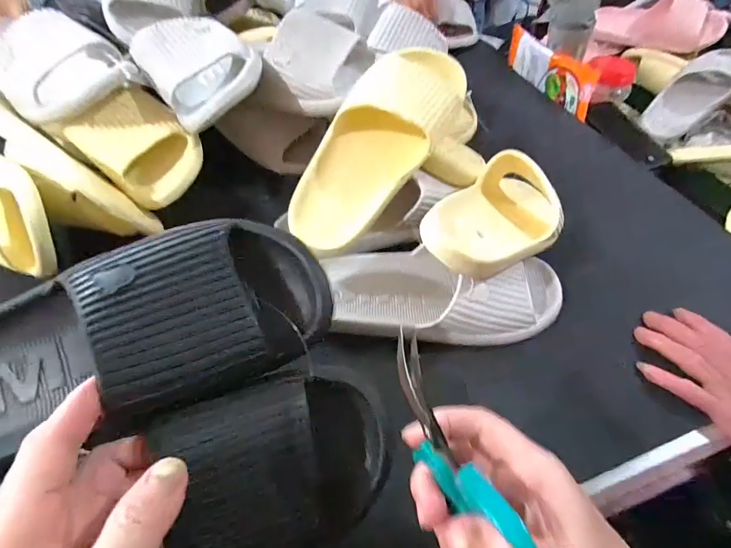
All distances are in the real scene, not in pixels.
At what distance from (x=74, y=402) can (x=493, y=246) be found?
0.30 metres

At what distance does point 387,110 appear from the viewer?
0.37 meters

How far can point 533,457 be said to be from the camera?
201mm

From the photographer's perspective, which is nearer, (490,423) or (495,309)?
(490,423)

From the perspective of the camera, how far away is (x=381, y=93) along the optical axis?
0.38 m

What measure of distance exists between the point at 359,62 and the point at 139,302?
0.39 m

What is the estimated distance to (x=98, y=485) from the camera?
0.19 metres

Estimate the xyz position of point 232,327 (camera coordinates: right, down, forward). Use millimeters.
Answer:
(-79, 32, 234)

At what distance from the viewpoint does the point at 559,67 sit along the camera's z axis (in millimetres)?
699

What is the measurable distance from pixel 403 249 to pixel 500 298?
4.44 inches

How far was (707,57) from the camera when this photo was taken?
0.85 m

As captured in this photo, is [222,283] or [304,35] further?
[304,35]

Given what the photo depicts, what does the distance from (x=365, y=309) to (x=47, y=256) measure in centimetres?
28.7

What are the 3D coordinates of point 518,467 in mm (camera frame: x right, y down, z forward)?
(77, 98, 198)

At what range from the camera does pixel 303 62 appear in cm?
42.7

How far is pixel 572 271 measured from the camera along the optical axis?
0.67 metres

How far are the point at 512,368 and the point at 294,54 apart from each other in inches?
16.28

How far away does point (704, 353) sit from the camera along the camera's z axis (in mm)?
347

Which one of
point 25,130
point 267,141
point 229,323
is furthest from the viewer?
point 267,141

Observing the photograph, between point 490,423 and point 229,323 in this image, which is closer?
point 490,423

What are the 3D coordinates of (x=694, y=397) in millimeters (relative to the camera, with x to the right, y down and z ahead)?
(282, 105, 335)

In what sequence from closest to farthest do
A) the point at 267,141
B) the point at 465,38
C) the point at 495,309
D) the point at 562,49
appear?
the point at 495,309
the point at 267,141
the point at 562,49
the point at 465,38

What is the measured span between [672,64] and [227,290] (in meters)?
1.17
